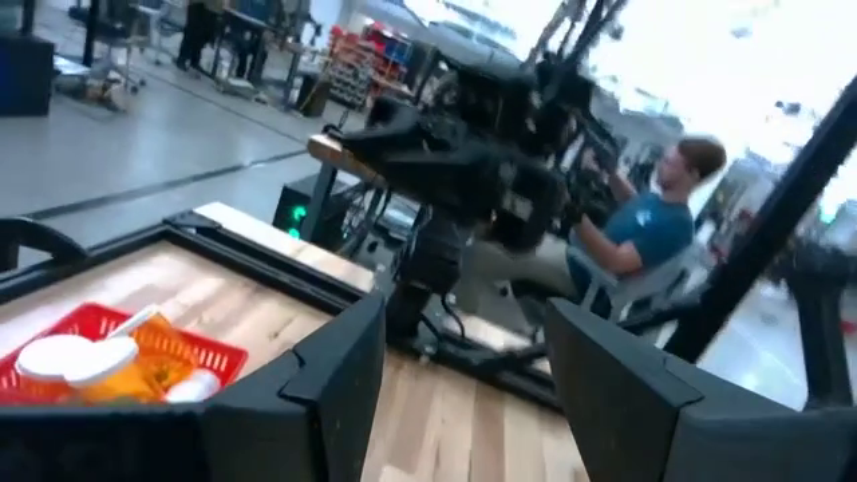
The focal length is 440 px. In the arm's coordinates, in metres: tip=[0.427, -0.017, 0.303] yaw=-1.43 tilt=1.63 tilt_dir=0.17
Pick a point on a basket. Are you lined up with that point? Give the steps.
Basket: pixel (90, 322)
Going straight down, the gripper lands: below the picture
Error right in the picture ≈ -0.246 m
Error up in the picture ≈ 0.251 m
Picture right, in the arm's axes = (cos(yaw), sin(yaw)) = (cos(-1.43), sin(-1.43)) = (0.140, -0.990)
Picture up, in the arm's axes = (-sin(yaw), cos(yaw)) = (0.990, 0.140)
Move = error right * picture right + error up * picture up = -0.246 * (0.140, -0.990) + 0.251 * (0.990, 0.140) = (0.214, 0.279) m
Goal = tip + move = (0.427, -0.017) + (0.214, 0.279) = (0.641, 0.262) m
Length of the move = sqrt(0.214^2 + 0.279^2) = 0.352 m
Lined up (within 0.02 m)? 0.352 >= 0.02, so no
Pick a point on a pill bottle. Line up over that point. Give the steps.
Pill bottle: pixel (105, 376)
Going straight down, the gripper lands: below the picture
Error right in the picture ≈ -0.172 m
Error up in the picture ≈ 0.159 m
Picture right, in the arm's axes = (cos(yaw), sin(yaw)) = (cos(-1.43), sin(-1.43)) = (0.140, -0.990)
Picture up, in the arm's axes = (-sin(yaw), cos(yaw)) = (0.990, 0.140)
Move = error right * picture right + error up * picture up = -0.172 * (0.140, -0.990) + 0.159 * (0.990, 0.140) = (0.133, 0.193) m
Goal = tip + move = (0.427, -0.017) + (0.133, 0.193) = (0.560, 0.176) m
Length of the move = sqrt(0.133^2 + 0.193^2) = 0.234 m
Lined up already (within 0.02 m)? 0.234 >= 0.02, so no
